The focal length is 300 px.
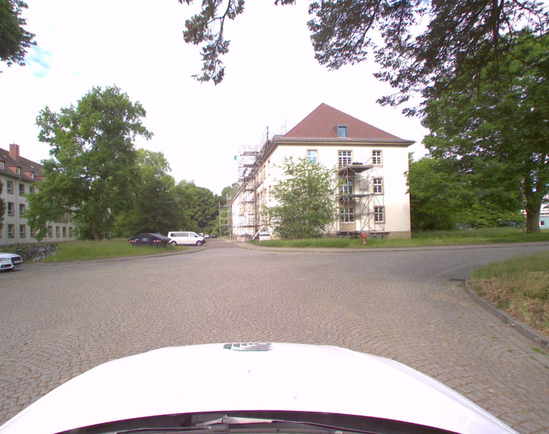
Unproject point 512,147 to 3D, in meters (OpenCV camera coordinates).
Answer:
(4.00, -1.16, 5.55)

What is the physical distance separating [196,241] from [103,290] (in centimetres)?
3175

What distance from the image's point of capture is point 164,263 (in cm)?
1505

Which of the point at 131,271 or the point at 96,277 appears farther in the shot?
the point at 131,271

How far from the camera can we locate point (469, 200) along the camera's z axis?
30589 mm

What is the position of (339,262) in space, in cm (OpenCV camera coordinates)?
(294, 212, 1401)

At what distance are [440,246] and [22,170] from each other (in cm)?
6815

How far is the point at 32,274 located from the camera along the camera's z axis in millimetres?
12254

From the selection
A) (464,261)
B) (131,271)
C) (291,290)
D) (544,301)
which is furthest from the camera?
(464,261)

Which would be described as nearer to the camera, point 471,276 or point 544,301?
point 544,301

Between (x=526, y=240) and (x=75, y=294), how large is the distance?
31782mm

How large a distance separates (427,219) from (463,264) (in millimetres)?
40143

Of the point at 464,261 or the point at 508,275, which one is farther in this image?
the point at 464,261

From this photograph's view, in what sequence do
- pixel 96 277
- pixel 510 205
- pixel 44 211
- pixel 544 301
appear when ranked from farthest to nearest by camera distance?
pixel 44 211 > pixel 510 205 > pixel 96 277 > pixel 544 301

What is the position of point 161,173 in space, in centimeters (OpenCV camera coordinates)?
(-2714, -1027, 6857)

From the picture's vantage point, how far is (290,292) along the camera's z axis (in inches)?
295

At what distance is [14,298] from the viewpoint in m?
7.28

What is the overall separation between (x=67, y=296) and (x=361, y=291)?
7.73 meters

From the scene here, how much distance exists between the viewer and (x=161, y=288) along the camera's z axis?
825 centimetres

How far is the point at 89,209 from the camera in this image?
3618cm

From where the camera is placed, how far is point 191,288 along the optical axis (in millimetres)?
8057

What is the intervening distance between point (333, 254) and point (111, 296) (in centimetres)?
1446

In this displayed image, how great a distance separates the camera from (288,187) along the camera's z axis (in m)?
29.2
